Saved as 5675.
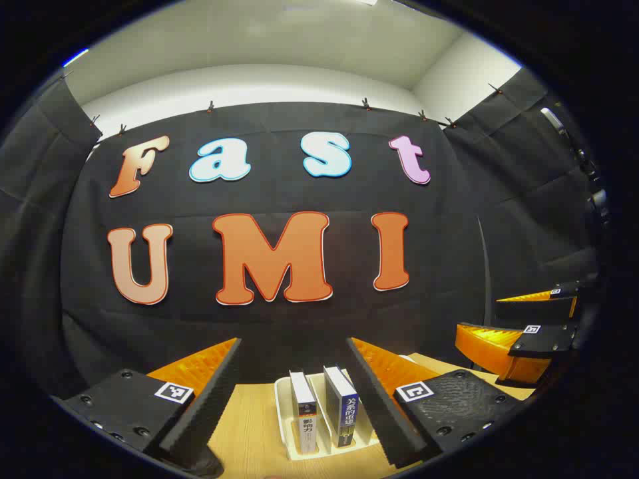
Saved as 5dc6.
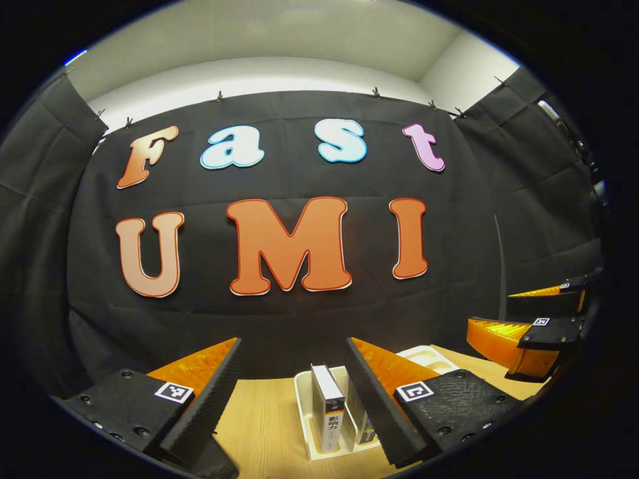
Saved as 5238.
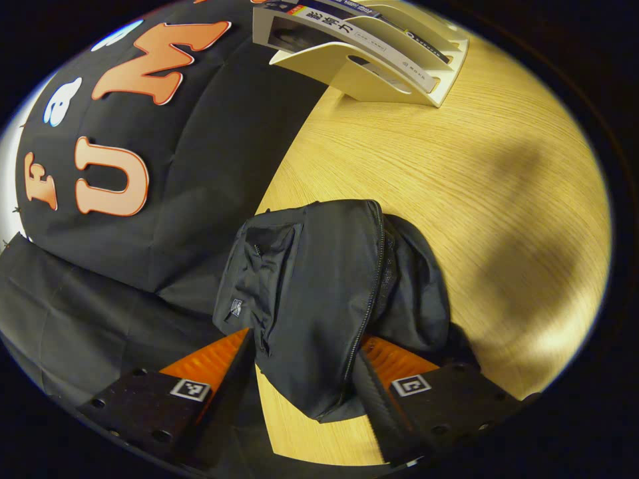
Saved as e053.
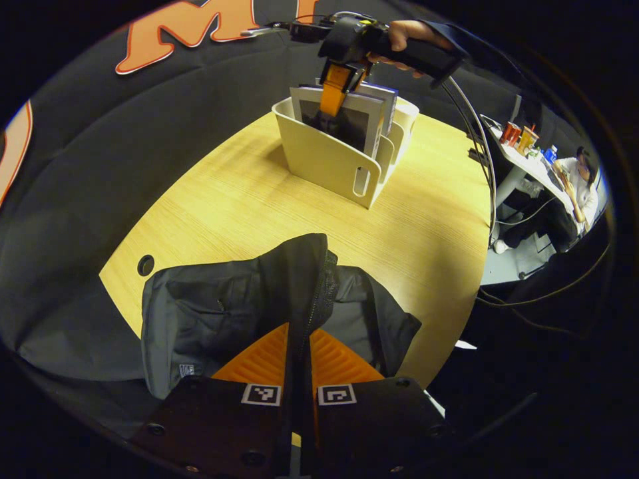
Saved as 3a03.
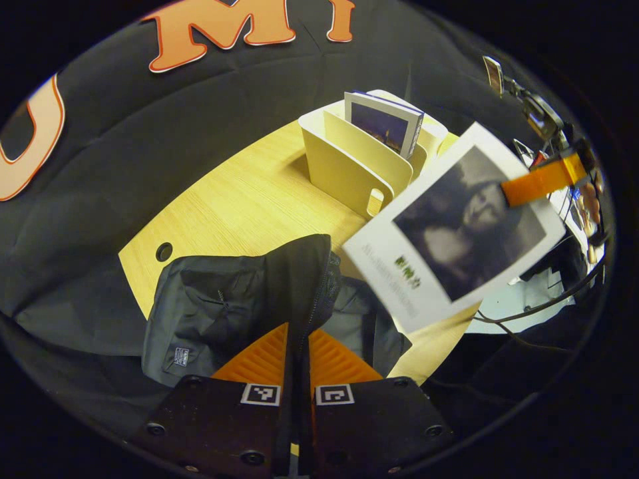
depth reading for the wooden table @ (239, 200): 51 cm
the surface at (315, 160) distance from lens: 43 cm
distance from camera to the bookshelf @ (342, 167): 38 cm
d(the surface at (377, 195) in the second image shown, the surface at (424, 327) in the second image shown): 60 cm
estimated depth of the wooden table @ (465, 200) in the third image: 15 cm
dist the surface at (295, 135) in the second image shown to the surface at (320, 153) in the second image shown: 12 cm
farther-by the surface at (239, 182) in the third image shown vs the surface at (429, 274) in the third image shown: 49 cm
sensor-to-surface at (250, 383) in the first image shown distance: 60 cm
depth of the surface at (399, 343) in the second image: 69 cm
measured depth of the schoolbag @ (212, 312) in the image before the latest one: 28 cm
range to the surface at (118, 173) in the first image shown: 59 cm
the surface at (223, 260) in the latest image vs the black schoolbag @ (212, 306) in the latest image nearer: the black schoolbag @ (212, 306) in the latest image
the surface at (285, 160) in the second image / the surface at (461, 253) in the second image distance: 82 cm
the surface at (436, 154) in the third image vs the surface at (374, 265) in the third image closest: the surface at (374, 265) in the third image
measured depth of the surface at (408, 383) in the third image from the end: 7 cm
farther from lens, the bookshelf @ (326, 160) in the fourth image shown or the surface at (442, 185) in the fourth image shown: the surface at (442, 185) in the fourth image shown
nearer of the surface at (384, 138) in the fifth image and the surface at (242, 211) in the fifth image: the surface at (384, 138) in the fifth image
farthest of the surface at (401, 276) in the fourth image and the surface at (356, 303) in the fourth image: the surface at (401, 276) in the fourth image
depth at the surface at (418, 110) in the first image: 116 cm
